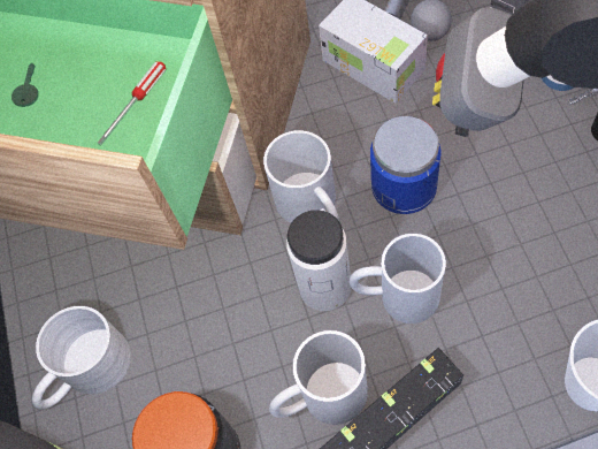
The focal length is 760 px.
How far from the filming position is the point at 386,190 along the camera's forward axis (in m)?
0.903

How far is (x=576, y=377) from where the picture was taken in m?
0.747

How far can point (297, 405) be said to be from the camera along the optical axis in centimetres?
82.9

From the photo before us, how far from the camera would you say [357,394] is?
771 millimetres

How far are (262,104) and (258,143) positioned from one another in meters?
0.046

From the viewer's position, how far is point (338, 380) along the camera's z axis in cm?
86.3

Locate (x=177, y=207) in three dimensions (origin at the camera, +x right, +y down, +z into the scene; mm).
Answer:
(-112, -16, 728)

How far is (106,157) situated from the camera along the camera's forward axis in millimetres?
627

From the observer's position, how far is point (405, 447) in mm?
826

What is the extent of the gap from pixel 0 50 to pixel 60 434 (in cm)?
43.1

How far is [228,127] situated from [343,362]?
1.158 feet

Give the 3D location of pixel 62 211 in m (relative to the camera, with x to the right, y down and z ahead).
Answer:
(-0.218, -0.013, 0.739)

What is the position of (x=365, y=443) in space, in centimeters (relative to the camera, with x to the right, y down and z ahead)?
(6.9, 22.8, 79.5)

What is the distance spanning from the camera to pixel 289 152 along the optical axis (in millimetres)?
937

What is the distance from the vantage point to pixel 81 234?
98.5 centimetres
